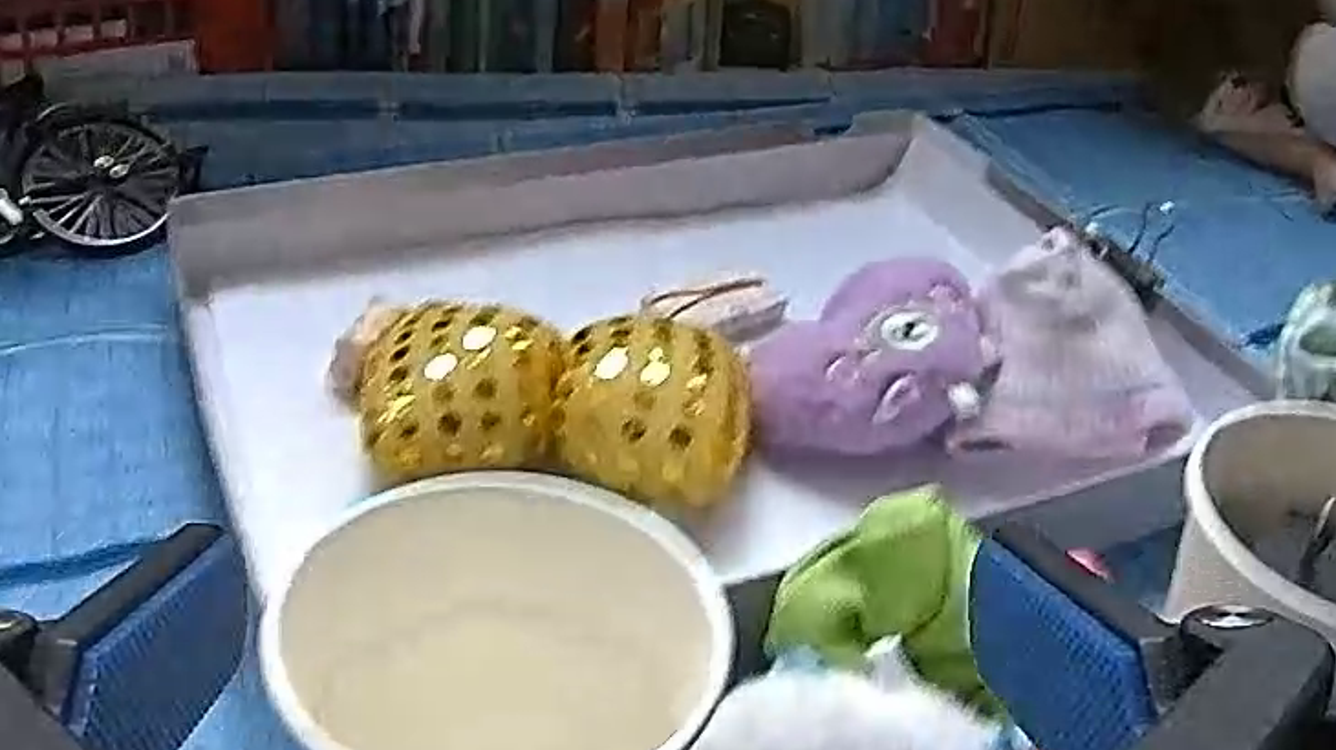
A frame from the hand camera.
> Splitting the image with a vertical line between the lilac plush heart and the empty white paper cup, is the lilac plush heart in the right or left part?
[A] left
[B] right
B
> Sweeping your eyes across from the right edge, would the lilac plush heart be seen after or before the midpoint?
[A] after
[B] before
B
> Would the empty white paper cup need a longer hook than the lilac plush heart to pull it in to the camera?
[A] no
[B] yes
A
